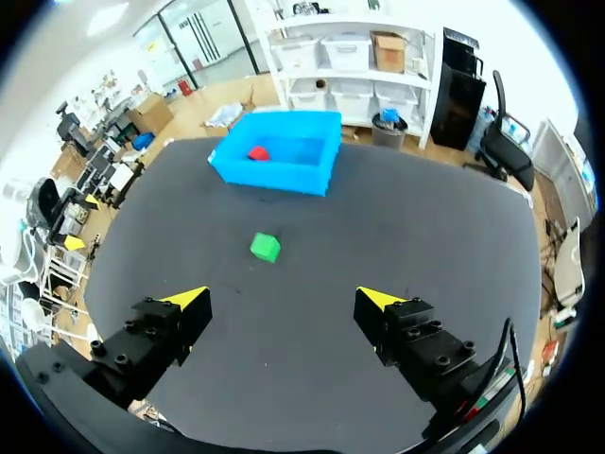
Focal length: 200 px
Operator: Hey, how wide's the green cube @ (266, 246)? (in m)
Robot: 0.042 m
Operator: The green cube @ (266, 246) or the red cube @ (257, 152), farther from camera?
Robot: the red cube
Operator: From the camera, how far is the box? (in m)
Robot: 0.294 m
